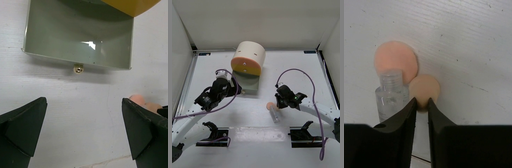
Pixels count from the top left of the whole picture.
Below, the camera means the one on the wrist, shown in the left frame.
The brass knob at [78, 69] lies to the gripper's left.
In the pointing direction, the distance still to close between the jaws and the brass knob at [78, 69] is 12 cm.
